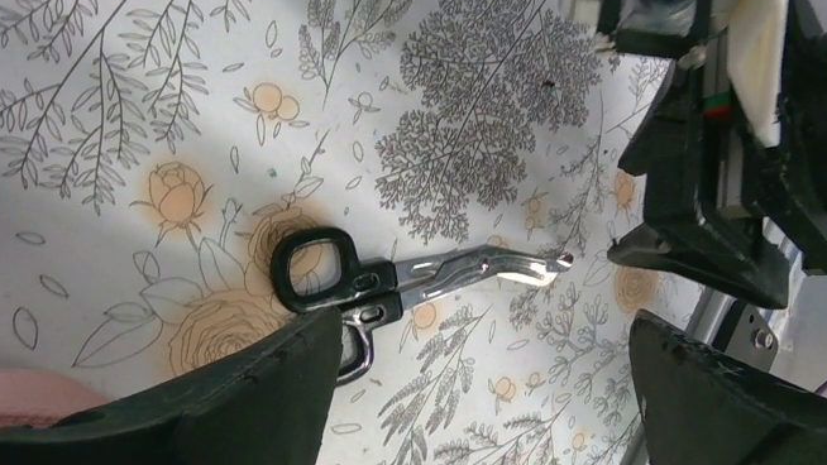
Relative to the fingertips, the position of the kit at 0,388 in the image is lower.
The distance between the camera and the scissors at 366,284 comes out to 215 mm.
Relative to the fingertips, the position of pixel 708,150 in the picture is higher.
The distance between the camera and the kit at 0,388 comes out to 154 mm.
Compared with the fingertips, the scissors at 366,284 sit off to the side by 46 mm left.
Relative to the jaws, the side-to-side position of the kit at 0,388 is 137 mm left.
